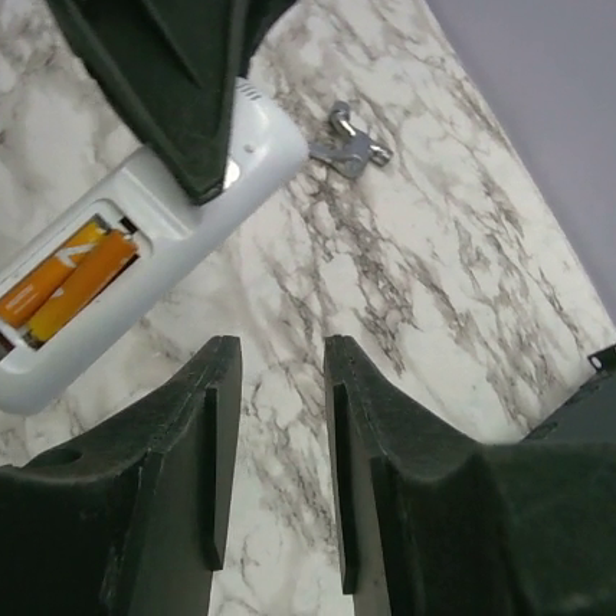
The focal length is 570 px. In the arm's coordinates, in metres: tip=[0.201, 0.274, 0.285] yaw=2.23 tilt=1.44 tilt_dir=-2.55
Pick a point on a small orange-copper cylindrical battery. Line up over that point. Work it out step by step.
Small orange-copper cylindrical battery: at (115, 252)
Spot straight below the gripper: (117, 511)
Gap right in the image ≈ -0.043 m
Gap up in the image ≈ 0.042 m
Image right, in the arm's axes = (cos(yaw), sin(yaw)) = (cos(2.23), sin(2.23)) = (-0.612, 0.790)
Image up, in the arm's axes = (-sin(yaw), cos(yaw)) = (-0.790, -0.612)
Move = gap right × image right + gap up × image up = -0.043 × (-0.612, 0.790) + 0.042 × (-0.790, -0.612) = (-0.007, -0.060) m
Target = tip + move = (0.201, 0.274) + (-0.007, -0.060) = (0.194, 0.214) m
Distance to move = √((-0.007)² + (-0.060)²) = 0.060 m
Lined up to begin with (within 0.02 m)? 0.060 ≥ 0.02, so no
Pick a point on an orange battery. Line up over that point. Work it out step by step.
Orange battery: at (25, 298)
Spot straight below the gripper: (117, 511)
Gap right in the image ≈ -0.068 m
Gap up in the image ≈ 0.027 m
Image right, in the arm's axes = (cos(yaw), sin(yaw)) = (cos(2.23), sin(2.23)) = (-0.612, 0.790)
Image up, in the arm's axes = (-sin(yaw), cos(yaw)) = (-0.790, -0.612)
Move = gap right × image right + gap up × image up = -0.068 × (-0.612, 0.790) + 0.027 × (-0.790, -0.612) = (0.020, -0.070) m
Target = tip + move = (0.201, 0.274) + (0.020, -0.070) = (0.221, 0.204) m
Distance to move = √(0.020² + (-0.070)²) = 0.073 m
Lined up to begin with (within 0.02 m)? 0.073 ≥ 0.02, so no
